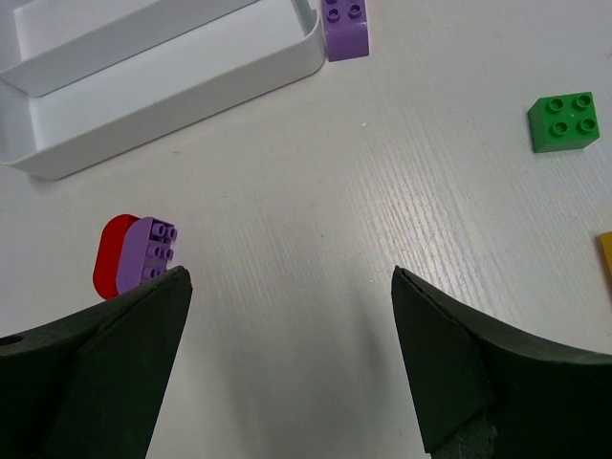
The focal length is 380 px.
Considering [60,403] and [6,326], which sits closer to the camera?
[60,403]

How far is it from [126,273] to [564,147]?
12.33 inches

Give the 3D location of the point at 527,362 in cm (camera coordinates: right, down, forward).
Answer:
(3.6, 2.1, 6.1)

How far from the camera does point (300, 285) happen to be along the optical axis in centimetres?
27.2

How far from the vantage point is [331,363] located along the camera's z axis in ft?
0.85

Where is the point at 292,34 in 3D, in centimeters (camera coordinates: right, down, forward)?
(-1.2, -16.3, 30.2)

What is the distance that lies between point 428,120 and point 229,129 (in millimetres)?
154

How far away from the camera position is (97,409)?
0.280 ft

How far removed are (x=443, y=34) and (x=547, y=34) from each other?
0.07 m

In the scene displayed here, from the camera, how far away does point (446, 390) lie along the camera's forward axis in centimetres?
9.3

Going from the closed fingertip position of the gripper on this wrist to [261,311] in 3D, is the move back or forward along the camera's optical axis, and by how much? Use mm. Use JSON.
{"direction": "forward", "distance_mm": 125}

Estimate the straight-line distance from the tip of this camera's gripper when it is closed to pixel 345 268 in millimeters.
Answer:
124

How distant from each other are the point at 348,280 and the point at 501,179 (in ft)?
0.42

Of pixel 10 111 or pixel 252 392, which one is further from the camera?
pixel 10 111

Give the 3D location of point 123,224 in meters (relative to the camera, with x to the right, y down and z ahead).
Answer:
(-0.132, -0.008, 0.270)

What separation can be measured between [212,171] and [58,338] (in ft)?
0.76

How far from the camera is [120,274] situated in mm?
264

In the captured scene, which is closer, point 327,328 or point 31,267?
point 327,328

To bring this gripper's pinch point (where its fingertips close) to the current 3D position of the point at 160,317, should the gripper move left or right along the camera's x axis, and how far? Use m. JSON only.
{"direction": "left", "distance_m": 0.041}

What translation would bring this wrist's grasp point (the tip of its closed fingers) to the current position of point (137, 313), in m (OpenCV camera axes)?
(-0.041, 0.005, -0.044)

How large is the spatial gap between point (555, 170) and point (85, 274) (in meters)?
0.36

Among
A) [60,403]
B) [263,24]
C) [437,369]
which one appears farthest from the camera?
[263,24]

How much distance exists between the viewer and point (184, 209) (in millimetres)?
297

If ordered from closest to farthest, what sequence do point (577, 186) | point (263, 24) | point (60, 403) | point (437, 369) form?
point (60, 403)
point (437, 369)
point (577, 186)
point (263, 24)

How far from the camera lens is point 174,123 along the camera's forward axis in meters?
0.30

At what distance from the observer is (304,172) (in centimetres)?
28.4

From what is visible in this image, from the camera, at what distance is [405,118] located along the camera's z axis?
10.90 inches
